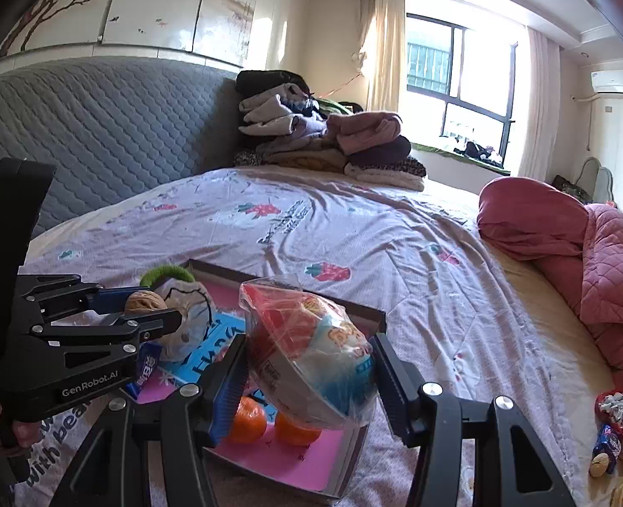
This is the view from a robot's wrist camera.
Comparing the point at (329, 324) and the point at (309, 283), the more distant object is the point at (309, 283).
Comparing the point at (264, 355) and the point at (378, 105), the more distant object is the point at (378, 105).
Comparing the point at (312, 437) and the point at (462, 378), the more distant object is the point at (462, 378).
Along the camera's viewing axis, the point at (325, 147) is 125 cm out.
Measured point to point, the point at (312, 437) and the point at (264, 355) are 13 cm apart.
